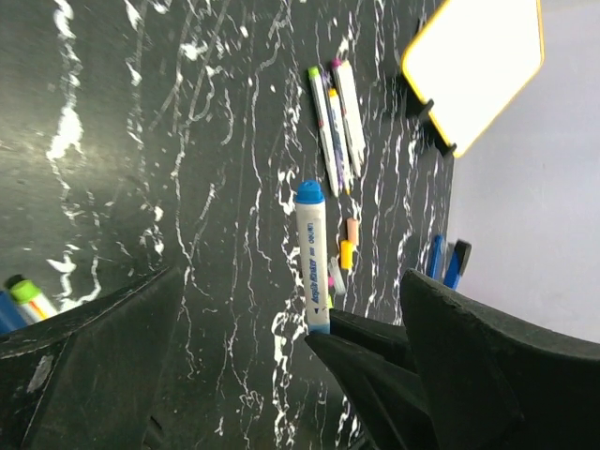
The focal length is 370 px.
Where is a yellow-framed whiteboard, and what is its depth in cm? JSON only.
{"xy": [473, 55], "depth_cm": 50.2}
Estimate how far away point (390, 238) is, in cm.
52.9
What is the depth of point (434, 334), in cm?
10.9
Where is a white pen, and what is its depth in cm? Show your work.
Position in the image: (313, 72)
Opposite edges: (313, 67), (337, 196)
Size in pixels = sqrt((337 - 313)**2 + (196 - 67)**2) = 131 px
True size ~ 12.9 cm
Depth = focal length * true size / size in pixels = 370 * 12.9 / 131 = 36.4 cm
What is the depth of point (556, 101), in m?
0.679
